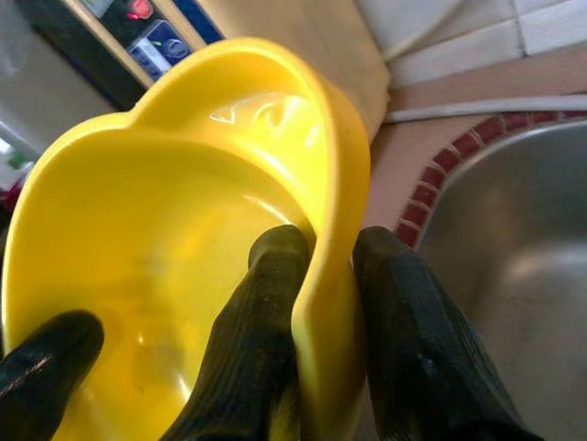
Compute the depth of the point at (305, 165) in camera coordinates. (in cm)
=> About 9 cm.
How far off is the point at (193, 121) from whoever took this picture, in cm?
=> Around 9 cm.
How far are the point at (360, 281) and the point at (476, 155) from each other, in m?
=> About 0.25 m apart.
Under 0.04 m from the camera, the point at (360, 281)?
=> No.
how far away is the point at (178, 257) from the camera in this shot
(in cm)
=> Roughly 13 cm.
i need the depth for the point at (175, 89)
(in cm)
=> That's 8 cm.
